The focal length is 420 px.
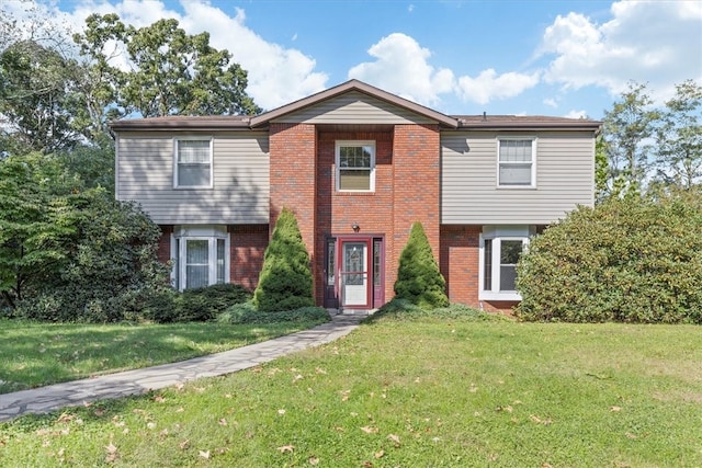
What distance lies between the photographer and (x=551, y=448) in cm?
349

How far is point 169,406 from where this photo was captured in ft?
13.5

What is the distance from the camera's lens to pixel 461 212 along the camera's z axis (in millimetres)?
12367

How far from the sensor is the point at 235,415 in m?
3.88

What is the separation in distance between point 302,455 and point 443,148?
1056 cm

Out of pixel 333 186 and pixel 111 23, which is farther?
pixel 111 23

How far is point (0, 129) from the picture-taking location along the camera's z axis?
2084 centimetres

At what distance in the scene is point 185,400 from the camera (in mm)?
4250

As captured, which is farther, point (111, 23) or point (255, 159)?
point (111, 23)

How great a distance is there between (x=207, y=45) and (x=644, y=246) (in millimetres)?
28357

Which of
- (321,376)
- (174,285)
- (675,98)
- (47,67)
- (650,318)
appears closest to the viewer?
(321,376)

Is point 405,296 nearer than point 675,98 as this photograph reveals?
Yes

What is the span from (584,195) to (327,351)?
31.8ft

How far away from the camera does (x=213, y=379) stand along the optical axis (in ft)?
16.4

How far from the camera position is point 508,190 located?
12.4 meters

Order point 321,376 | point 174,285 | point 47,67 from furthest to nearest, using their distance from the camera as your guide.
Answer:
point 47,67
point 174,285
point 321,376

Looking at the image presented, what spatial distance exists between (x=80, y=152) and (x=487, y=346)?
64.7 ft

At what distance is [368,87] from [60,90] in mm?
22089

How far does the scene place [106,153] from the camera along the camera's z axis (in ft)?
63.5

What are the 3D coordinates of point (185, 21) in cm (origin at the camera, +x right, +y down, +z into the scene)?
(-1085, -1399, 2794)

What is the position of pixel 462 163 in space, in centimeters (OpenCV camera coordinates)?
(325, -205, 1242)

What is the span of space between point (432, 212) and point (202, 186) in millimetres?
6708

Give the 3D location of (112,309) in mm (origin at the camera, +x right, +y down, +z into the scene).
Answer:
(-5912, 1875, 10531)
